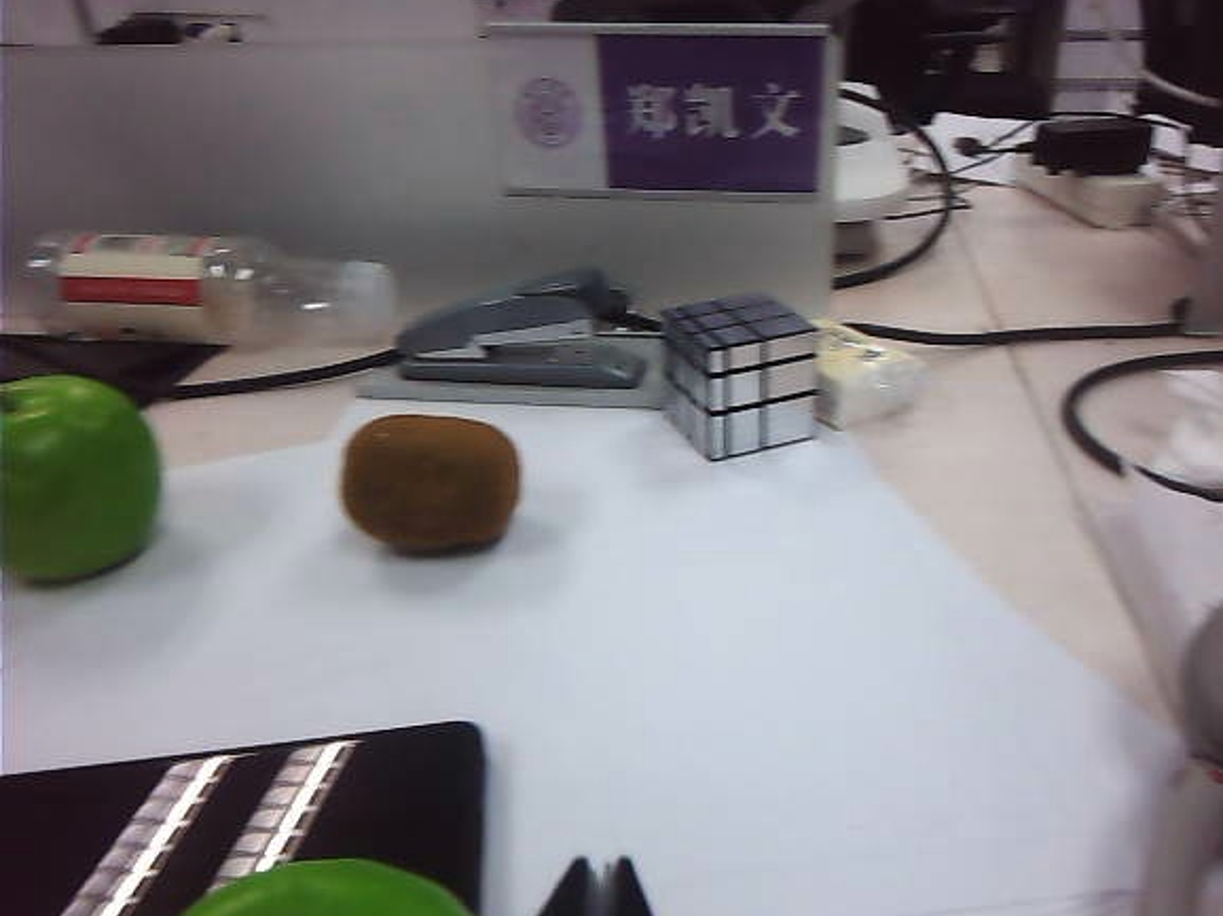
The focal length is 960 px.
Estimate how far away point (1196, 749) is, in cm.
27.1
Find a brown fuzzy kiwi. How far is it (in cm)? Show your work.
Position in the image: (428, 485)
Edges: (339, 486), (519, 486)
Size in pixels = 519 - 339 = 180 px
Physical size ≈ 6.9 cm
Depth = focal length × physical size / size in pixels = 960 × 6.9 / 180 = 36.8 cm
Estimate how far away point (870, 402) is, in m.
0.477
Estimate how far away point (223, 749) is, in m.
0.304
